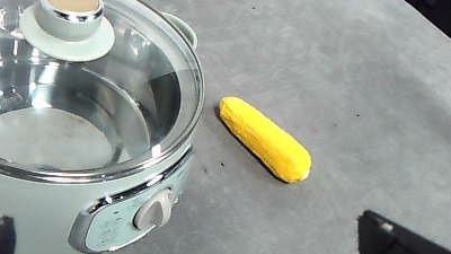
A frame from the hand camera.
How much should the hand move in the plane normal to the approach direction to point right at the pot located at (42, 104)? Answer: 0.147 m left and 0.088 m down
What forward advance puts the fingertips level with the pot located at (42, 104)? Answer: approximately 0.379 m
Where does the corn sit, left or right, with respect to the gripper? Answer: right
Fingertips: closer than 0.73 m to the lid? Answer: yes
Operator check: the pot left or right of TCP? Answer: left
